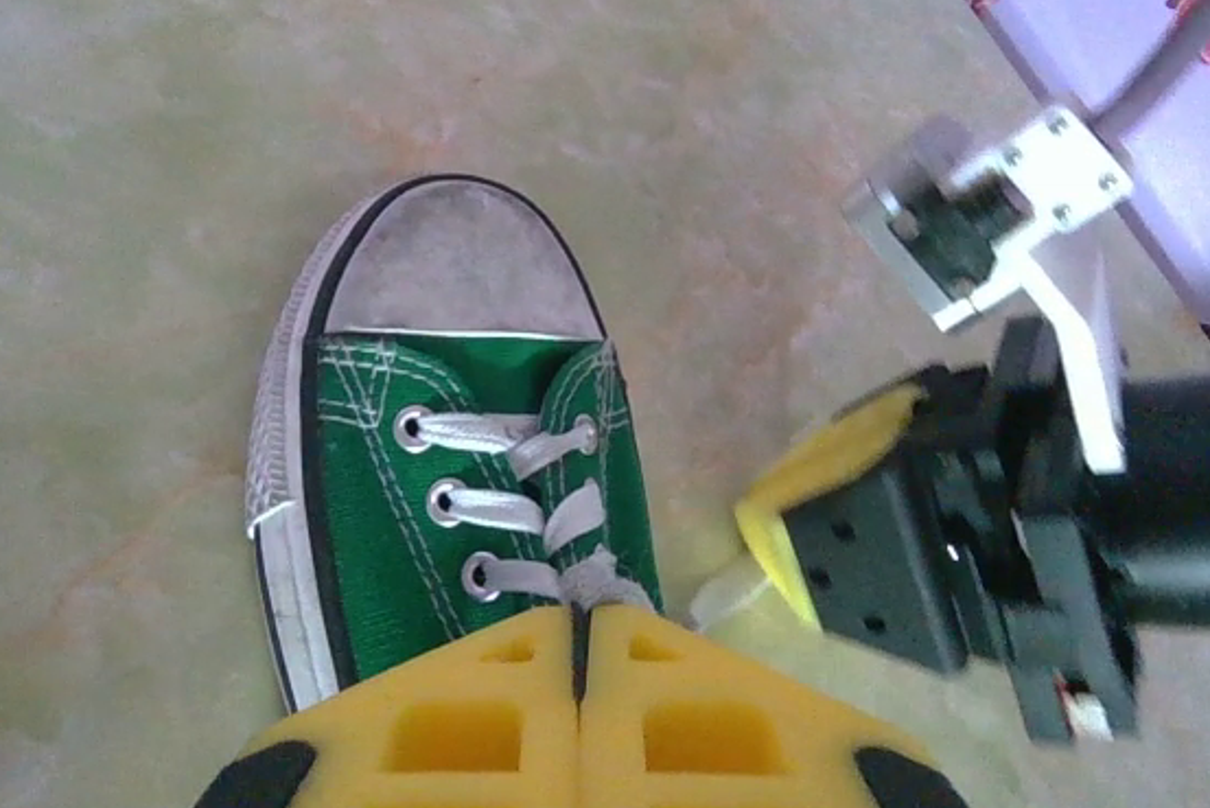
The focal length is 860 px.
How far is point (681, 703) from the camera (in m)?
0.071
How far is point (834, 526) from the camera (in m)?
0.212
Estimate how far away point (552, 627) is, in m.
0.083
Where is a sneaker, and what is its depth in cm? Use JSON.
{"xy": [447, 485], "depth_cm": 18.1}
